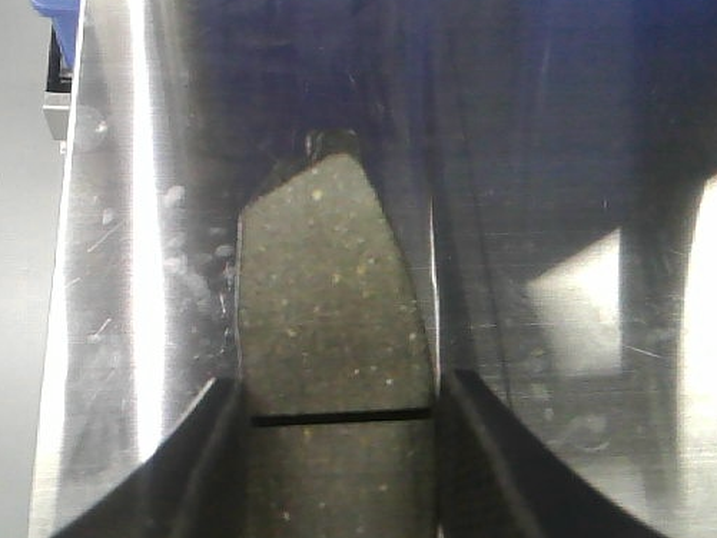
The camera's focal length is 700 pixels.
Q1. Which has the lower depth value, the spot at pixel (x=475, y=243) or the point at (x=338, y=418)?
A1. the point at (x=338, y=418)

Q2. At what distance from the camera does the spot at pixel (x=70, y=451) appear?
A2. 9.6 inches

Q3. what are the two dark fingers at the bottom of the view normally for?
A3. They're for gripping and holding objects.

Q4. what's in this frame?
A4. A close-up of a speckled, dull olive-brown piece with a tapered top between two blurry dark gripper fingers, over a shiny, scuffed metallic-looking surface.

